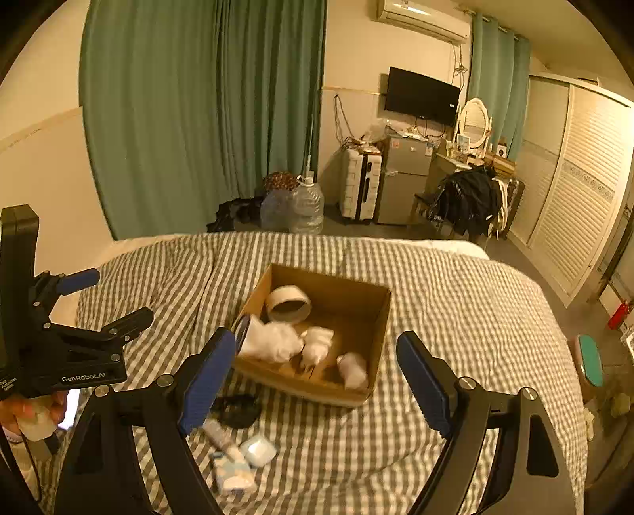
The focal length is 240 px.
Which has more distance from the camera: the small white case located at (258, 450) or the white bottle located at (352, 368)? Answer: white bottle
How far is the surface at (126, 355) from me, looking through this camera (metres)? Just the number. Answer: 0.352
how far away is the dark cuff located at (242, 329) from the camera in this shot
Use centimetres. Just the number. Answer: 34.2
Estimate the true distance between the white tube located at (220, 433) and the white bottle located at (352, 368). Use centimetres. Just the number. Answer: 24.3
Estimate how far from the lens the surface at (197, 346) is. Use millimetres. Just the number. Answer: 410
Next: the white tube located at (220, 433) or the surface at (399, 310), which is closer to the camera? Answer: white tube located at (220, 433)
